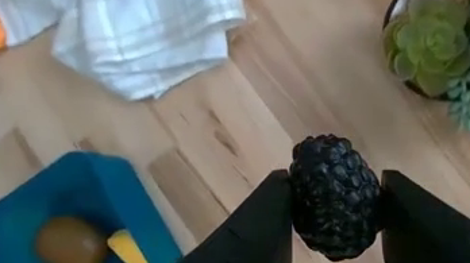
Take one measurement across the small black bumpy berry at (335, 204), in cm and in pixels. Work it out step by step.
Physical size ≈ 2.8 cm
Edges: (330, 136), (340, 259)
Apparent size = √((340 − 330)² + (259 − 136)²) = 123 px
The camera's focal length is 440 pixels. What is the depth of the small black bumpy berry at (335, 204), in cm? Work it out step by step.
Depth = focal length × physical size ÷ apparent size = 440 × 2.8 ÷ 123 = 10.0 cm
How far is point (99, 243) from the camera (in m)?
0.40
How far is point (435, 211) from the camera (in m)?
0.08
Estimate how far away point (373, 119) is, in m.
0.40
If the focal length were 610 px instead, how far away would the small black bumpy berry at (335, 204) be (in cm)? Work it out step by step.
Depth = focal length × physical size ÷ apparent size = 610 × 2.8 ÷ 123 = 13.9 cm
